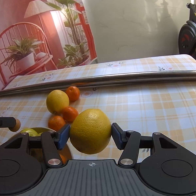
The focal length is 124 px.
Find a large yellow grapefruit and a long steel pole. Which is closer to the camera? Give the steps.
Large yellow grapefruit: at (90, 131), depth ~ 11.8 cm
Long steel pole: at (96, 80), depth ~ 33.1 cm
Comparison: 11.8 < 33.1
Closer: large yellow grapefruit
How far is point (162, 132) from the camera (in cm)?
18.8
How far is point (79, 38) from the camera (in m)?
1.03
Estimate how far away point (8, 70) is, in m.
0.67
